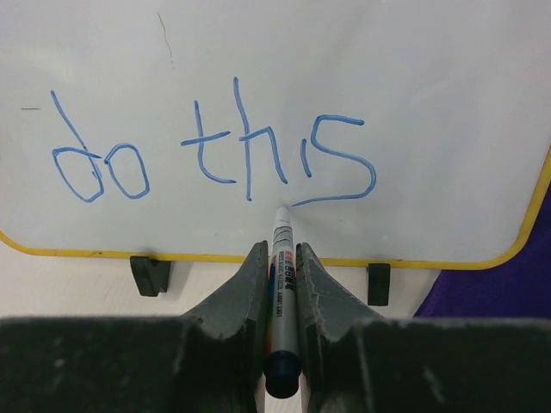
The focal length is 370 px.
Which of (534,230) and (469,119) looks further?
(534,230)

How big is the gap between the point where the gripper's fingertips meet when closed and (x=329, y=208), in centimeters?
8.0

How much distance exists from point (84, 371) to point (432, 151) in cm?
19.5

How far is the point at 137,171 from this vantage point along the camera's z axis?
227 mm

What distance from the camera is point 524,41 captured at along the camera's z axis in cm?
16.0

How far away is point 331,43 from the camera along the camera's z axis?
17.2cm

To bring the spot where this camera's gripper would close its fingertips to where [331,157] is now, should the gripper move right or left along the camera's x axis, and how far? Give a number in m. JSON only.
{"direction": "right", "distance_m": 0.028}

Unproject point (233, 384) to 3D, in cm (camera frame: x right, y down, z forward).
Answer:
(-0.6, 2.8, 5.8)

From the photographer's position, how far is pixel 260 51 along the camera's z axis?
0.18 metres

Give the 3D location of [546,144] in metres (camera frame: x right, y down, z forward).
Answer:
(0.138, -0.032, 0.184)

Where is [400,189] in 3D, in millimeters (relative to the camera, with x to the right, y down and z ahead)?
(71, -10, 209)

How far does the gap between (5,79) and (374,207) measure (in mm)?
217

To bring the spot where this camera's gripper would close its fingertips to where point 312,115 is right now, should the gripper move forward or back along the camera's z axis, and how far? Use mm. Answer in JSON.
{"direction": "forward", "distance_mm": 43}

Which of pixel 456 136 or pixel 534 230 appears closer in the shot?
pixel 456 136

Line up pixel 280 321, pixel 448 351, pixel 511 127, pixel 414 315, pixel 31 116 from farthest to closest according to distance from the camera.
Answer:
pixel 414 315, pixel 31 116, pixel 511 127, pixel 280 321, pixel 448 351

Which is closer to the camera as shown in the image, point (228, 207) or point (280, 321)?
point (280, 321)

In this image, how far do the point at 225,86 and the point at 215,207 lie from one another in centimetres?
7.6

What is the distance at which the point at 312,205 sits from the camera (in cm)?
22.2

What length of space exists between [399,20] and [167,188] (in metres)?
0.16

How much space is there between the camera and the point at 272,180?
0.22m

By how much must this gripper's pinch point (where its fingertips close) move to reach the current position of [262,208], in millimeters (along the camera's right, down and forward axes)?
(-11, -16, 79)

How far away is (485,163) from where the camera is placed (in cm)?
19.3

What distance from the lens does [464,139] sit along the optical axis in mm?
188

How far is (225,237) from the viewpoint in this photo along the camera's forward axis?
24.4 centimetres

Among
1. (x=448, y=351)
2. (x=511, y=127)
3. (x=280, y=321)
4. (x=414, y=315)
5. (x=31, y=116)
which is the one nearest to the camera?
(x=448, y=351)

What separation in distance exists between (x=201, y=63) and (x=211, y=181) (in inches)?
2.65

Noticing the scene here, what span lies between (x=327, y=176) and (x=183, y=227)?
0.10 metres
